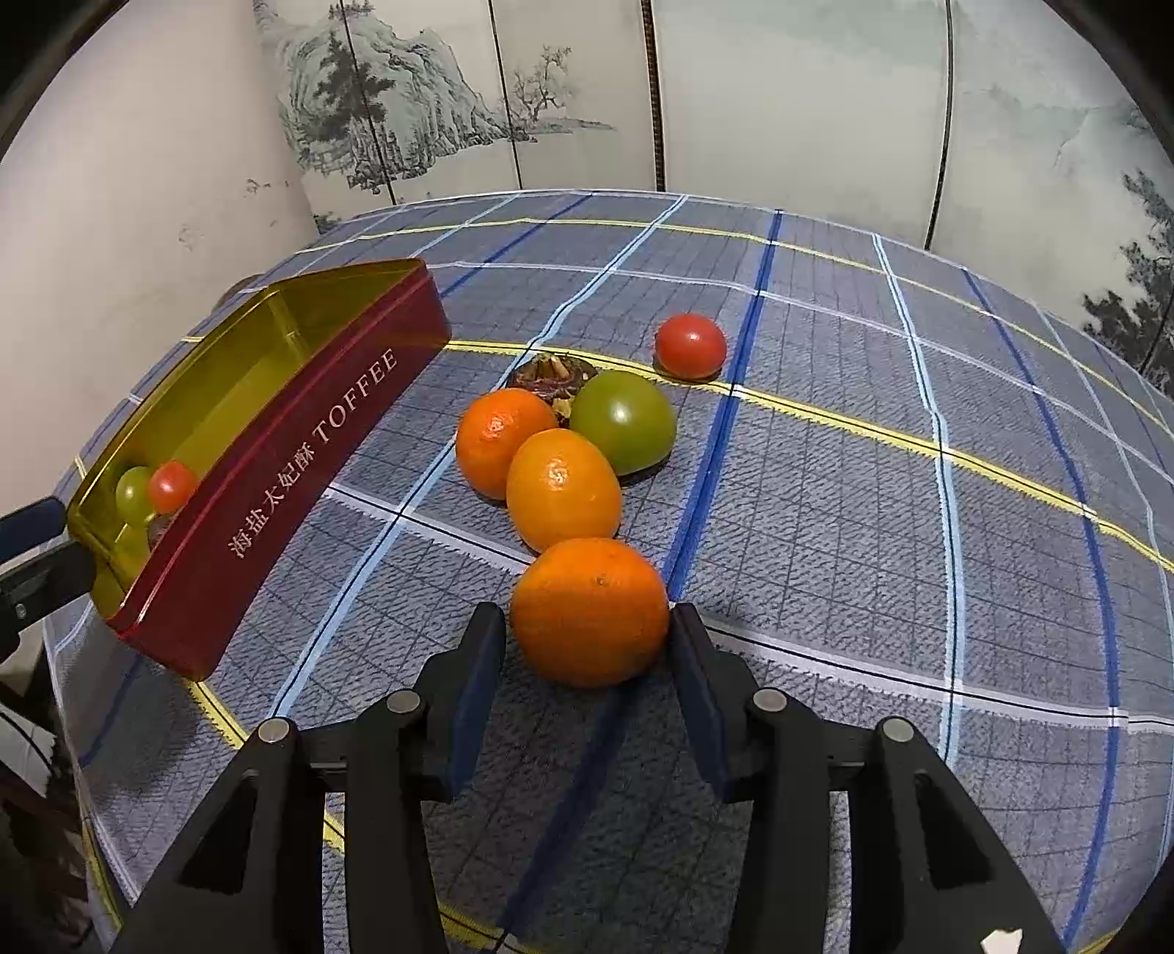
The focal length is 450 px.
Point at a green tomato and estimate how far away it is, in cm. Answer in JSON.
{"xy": [624, 419], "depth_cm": 14.3}
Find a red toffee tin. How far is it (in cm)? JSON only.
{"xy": [294, 456], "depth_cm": 15.8}
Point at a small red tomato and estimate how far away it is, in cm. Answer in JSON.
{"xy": [690, 346], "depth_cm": 17.9}
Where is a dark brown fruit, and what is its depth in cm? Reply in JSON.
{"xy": [549, 375], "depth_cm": 17.2}
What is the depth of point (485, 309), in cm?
26.1
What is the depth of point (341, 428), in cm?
18.0
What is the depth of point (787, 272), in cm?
26.6
